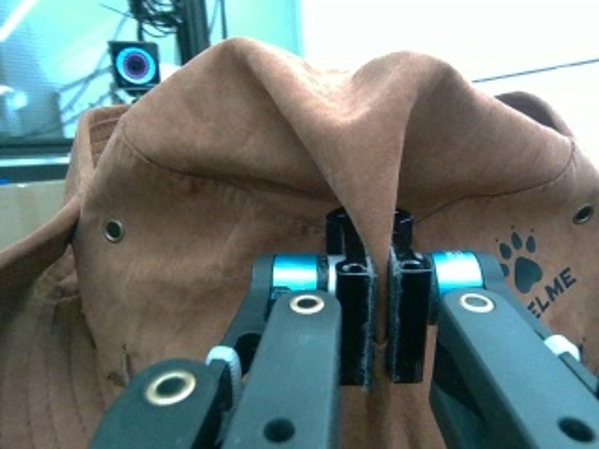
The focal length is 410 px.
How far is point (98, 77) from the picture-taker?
2244mm

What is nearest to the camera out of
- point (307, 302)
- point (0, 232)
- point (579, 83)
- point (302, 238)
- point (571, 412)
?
point (571, 412)

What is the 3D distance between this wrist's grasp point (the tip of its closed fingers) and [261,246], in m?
0.04

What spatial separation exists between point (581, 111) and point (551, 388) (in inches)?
64.90

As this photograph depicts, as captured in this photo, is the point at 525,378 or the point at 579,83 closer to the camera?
the point at 525,378

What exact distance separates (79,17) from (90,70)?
0.864 feet

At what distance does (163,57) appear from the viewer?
1375 millimetres

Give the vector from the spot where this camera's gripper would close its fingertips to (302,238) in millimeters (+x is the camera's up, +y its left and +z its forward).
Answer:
(4, 14, 27)

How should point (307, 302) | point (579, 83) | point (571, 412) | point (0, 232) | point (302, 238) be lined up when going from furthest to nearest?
point (0, 232)
point (579, 83)
point (302, 238)
point (307, 302)
point (571, 412)

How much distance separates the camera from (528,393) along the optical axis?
0.170 ft

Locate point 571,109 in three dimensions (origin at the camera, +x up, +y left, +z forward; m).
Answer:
(0.402, -0.951, 1.357)

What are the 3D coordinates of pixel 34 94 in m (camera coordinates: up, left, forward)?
(0.662, 1.344, 2.134)

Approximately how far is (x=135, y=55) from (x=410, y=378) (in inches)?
50.73

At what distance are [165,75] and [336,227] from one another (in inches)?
51.66

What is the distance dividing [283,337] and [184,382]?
16 millimetres

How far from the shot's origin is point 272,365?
0.196ft

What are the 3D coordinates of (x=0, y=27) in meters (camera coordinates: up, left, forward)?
(0.948, 1.428, 2.025)

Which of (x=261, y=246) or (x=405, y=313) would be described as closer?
(x=405, y=313)

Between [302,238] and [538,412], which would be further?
[302,238]

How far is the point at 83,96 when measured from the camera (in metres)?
2.24

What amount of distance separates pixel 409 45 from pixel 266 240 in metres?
3.18

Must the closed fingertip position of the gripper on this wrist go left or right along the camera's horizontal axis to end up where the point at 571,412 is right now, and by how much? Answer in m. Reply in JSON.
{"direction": "right", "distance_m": 0.019}

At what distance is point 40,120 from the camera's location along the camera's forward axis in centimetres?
216.2

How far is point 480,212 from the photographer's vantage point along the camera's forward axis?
5.58 inches

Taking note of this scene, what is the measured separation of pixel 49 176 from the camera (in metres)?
1.91

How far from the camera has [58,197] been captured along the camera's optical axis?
5.594 feet

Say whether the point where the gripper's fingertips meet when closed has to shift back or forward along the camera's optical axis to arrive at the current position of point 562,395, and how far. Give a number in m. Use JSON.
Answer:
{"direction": "back", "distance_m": 0.060}
